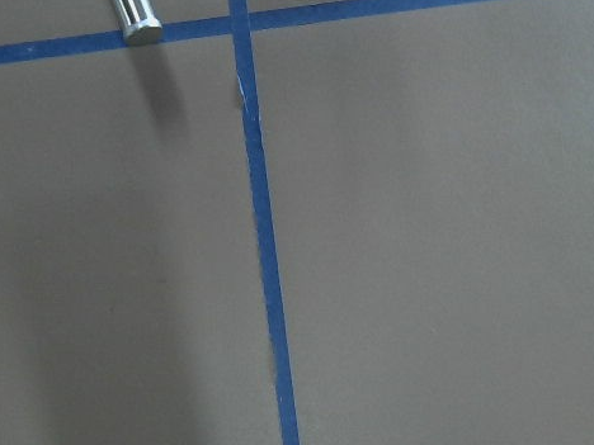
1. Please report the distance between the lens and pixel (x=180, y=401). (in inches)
It's about 13.3 in away.
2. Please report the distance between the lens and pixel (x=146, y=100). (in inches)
It's about 12.8 in away.
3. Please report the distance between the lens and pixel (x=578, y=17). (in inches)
It's about 13.2 in away.
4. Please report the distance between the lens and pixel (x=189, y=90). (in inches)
It's about 12.8 in away.
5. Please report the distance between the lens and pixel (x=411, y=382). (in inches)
It's about 13.5 in away.
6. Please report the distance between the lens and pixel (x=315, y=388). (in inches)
It's about 13.4 in away.
